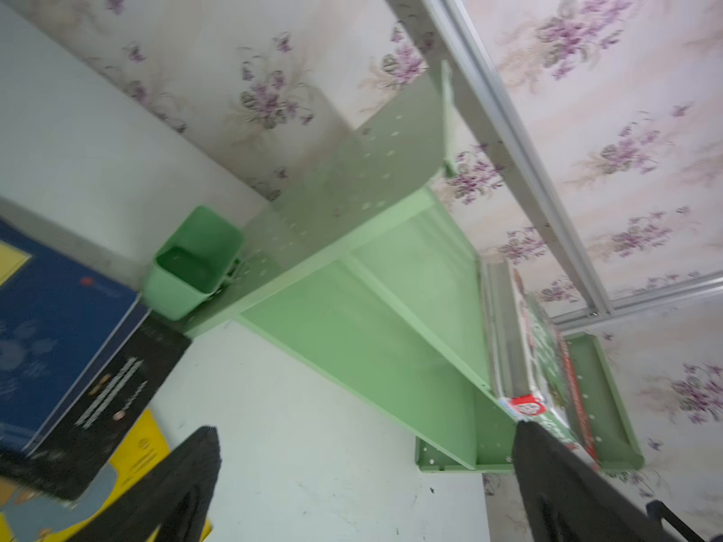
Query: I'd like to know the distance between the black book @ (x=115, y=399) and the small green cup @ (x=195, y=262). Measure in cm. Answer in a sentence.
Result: The segment joining the black book @ (x=115, y=399) and the small green cup @ (x=195, y=262) has a length of 16.6cm.
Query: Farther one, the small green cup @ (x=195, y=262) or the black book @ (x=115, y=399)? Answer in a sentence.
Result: Between the black book @ (x=115, y=399) and the small green cup @ (x=195, y=262), the one that lies farther from the camera is the small green cup.
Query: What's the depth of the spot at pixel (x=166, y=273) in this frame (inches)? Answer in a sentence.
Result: The depth of the spot at pixel (x=166, y=273) is 11.5in.
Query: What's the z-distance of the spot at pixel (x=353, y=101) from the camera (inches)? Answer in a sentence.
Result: The camera sees the spot at pixel (x=353, y=101) at a depth of 18.1in.
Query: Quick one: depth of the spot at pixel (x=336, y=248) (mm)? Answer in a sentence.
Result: The camera is separated from the spot at pixel (x=336, y=248) by 208mm.
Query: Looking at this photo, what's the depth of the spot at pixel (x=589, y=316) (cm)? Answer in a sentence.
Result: The range from the camera to the spot at pixel (x=589, y=316) is 80.6cm.
